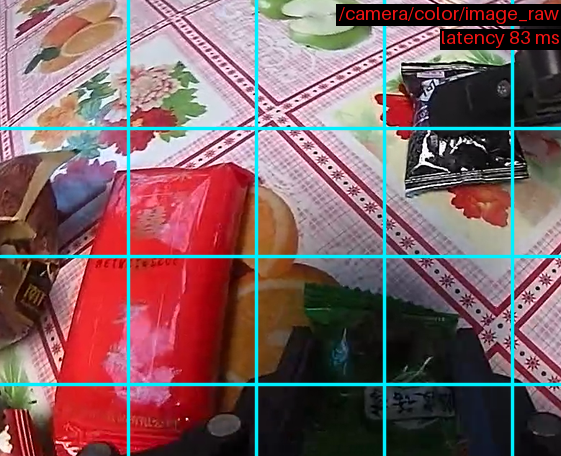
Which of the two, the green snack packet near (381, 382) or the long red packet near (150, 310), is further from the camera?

long red packet

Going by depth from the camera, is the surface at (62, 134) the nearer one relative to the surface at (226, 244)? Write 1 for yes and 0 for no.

0

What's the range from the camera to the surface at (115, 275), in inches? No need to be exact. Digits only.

5

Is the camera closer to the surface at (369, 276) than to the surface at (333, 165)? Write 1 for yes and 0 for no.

1

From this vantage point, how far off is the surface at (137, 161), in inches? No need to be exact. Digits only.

7

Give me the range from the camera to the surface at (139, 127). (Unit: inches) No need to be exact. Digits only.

8

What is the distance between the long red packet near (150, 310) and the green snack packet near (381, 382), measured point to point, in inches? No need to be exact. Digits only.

3

